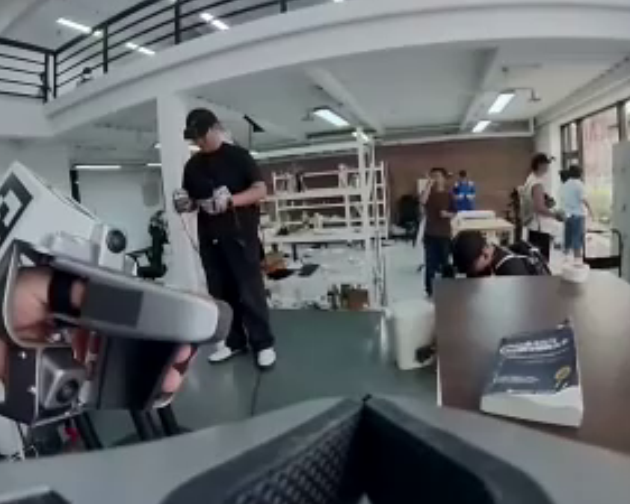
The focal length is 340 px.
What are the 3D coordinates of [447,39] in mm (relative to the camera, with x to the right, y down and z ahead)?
(1044, -1756, 2341)

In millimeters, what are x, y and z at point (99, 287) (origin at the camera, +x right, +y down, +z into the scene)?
(-122, 21, 181)

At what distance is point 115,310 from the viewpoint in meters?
0.180

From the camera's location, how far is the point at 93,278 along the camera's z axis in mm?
181

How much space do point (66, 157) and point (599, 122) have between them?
373.67 inches

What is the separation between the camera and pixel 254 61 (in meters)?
2.951

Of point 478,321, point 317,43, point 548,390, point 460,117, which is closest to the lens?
point 548,390

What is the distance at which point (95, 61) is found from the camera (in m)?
4.058

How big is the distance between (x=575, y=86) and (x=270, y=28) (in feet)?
15.082

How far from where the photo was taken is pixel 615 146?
2854mm

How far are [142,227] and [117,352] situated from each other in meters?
6.633

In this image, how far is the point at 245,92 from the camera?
177.82 inches

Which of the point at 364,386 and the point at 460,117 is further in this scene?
the point at 460,117

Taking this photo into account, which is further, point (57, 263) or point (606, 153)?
point (606, 153)

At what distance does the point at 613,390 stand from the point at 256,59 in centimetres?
342.4

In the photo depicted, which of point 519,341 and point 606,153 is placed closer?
point 519,341

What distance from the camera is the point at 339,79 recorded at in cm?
412.5

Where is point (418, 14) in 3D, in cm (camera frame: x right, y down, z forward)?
(80.9, -199.0, 236.3)

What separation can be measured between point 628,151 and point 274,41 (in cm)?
383.8

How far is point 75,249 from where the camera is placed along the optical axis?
0.633ft

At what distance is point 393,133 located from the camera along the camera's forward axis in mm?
6095

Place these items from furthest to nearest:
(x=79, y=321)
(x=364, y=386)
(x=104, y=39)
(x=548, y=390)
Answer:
(x=104, y=39) > (x=364, y=386) > (x=548, y=390) > (x=79, y=321)

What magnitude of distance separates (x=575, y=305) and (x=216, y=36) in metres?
3.558
